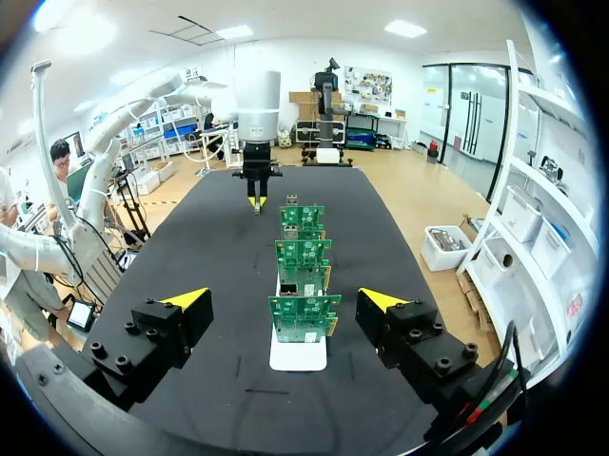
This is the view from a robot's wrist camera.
The depth of pixel (x=429, y=165) is 3.05m.
The depth of pixel (x=368, y=112) is 3.58m.
The depth of pixel (x=157, y=257) is 0.41m.
The depth of pixel (x=423, y=178) is 2.57m.
The depth of pixel (x=389, y=148) is 3.86m.
The depth of pixel (x=292, y=155) is 3.23m.
The camera's distance to pixel (x=462, y=195) comes out to 2.16m.
From pixel (x=462, y=195) to pixel (x=423, y=178) it is 0.70m.
